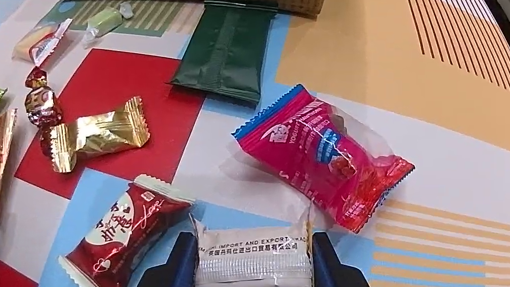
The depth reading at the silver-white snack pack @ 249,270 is 9.9 cm.
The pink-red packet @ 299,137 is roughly 4.2 cm across.
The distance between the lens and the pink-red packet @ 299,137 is 13.1 cm.
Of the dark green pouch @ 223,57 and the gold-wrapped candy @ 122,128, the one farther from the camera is the dark green pouch.
